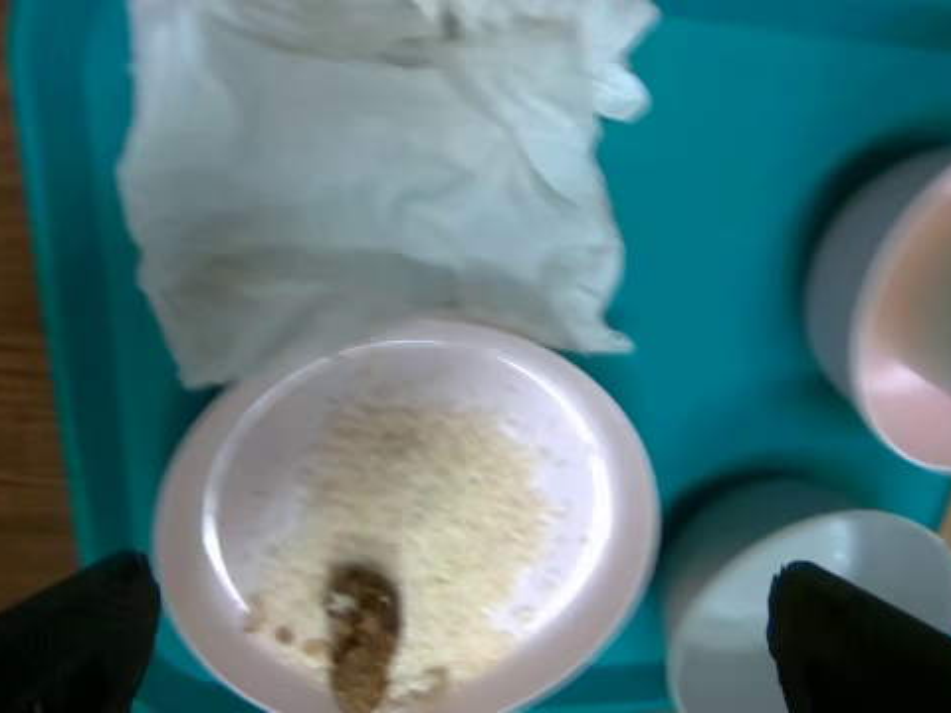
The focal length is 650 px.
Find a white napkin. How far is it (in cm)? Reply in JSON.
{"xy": [361, 177], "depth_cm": 19.2}
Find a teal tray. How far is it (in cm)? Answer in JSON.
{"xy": [811, 88], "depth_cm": 22.2}
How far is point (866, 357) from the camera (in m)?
0.206
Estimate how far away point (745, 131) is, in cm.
22.4
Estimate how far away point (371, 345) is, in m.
0.220
